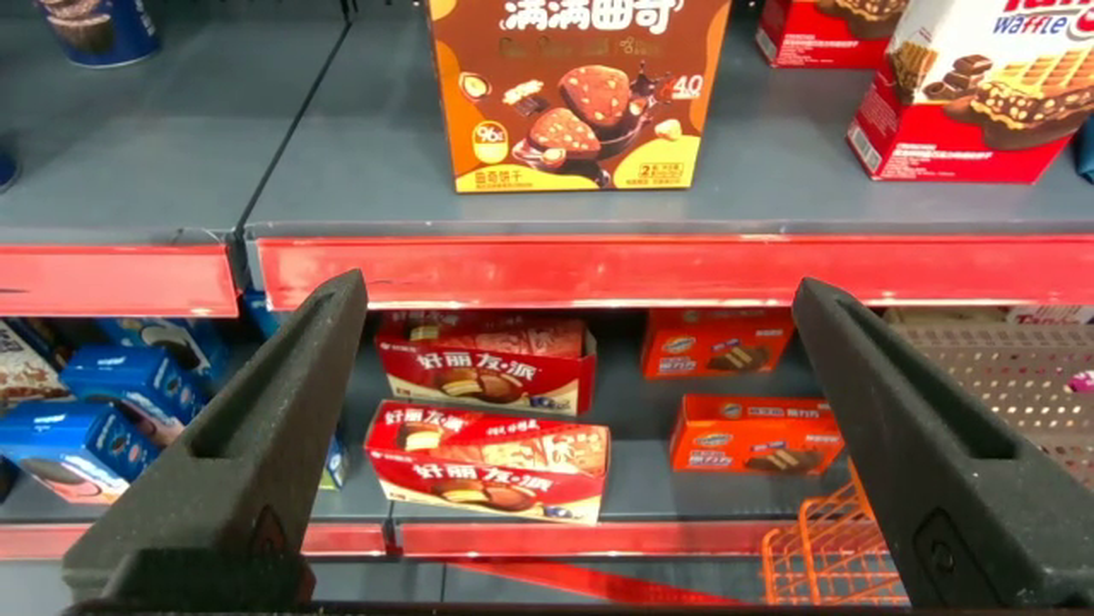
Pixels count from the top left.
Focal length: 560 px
(1) What's the biggest dimension of the brown-and-orange cookie box at 462,459?
[A] 101 millimetres
[B] 221 millimetres
[C] 46 millimetres
Solution: [B]
(2) Depth reading at the navy box at 130,377?
[A] 3496 millimetres
[B] 532 millimetres
[C] 1867 millimetres
[D] 997 millimetres
Solution: [B]
(3) What's the z-distance of the brown-and-orange cookie box at 462,459 from the camera?
[A] 256 millimetres
[B] 502 millimetres
Solution: [B]
